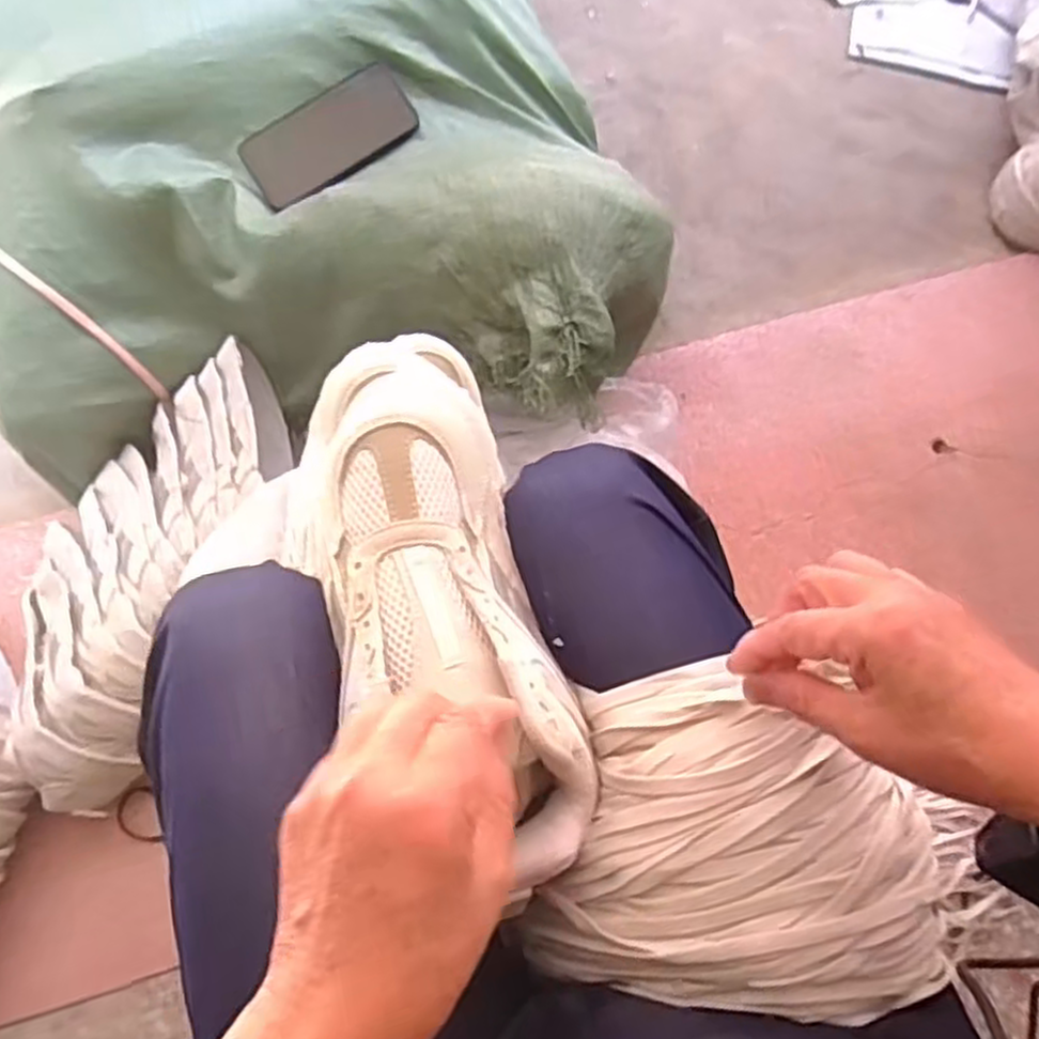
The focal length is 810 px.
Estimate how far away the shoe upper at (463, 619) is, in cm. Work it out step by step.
Opposite edges: (346, 355), (524, 903)
Actual span across the view ≈ 28.2 cm
Apparent span = √((524 - 346)² + (903 - 355)²) = 576 px
Depth = focal length × actual span / apparent span = 810 × 28.2 / 576 = 39.7 cm
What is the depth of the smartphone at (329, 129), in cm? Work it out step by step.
Opposite edges: (254, 182), (405, 93)
Actual span across the view ≈ 16.5 cm
Apparent span = √((405 - 254)² + (182 - 93)²) = 175 px
Depth = focal length × actual span / apparent span = 810 × 16.5 / 175 = 76.4 cm
